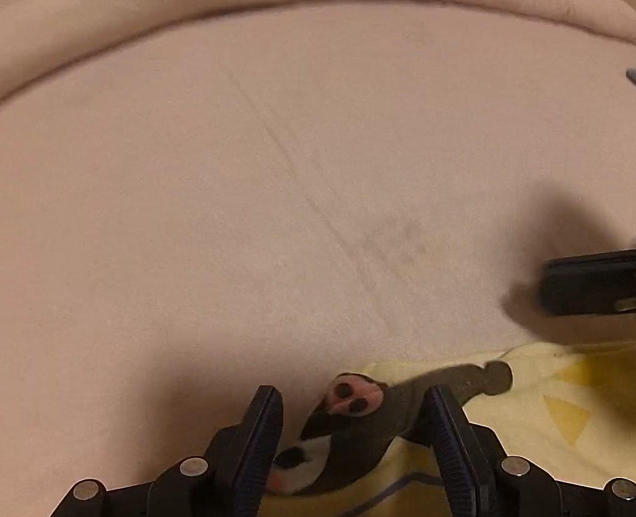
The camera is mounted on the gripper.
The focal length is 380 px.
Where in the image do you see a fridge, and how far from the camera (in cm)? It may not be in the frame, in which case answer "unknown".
unknown

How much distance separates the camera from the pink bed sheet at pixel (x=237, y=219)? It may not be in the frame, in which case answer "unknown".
15.1cm

